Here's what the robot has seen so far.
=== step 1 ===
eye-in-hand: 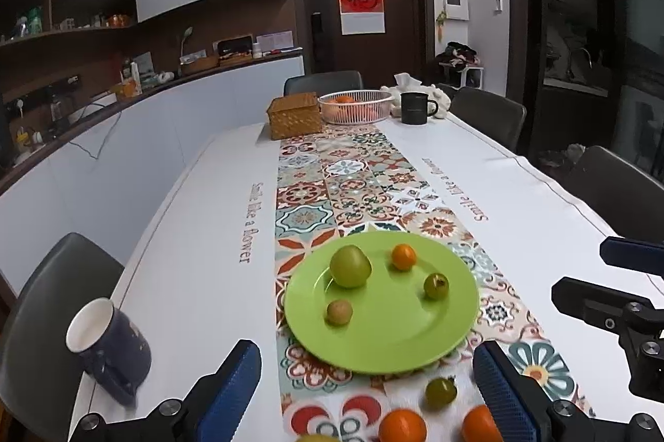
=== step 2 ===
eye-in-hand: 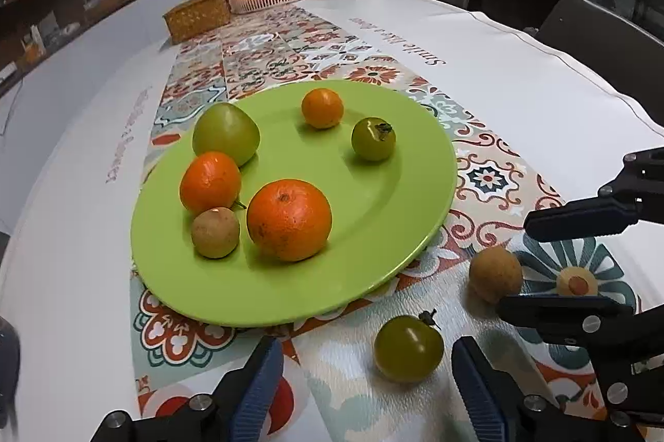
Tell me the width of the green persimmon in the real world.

1.1 inches

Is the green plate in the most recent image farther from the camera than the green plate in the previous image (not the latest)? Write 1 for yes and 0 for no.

0

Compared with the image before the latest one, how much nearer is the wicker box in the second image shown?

13.5 inches

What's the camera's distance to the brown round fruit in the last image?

5.2 inches

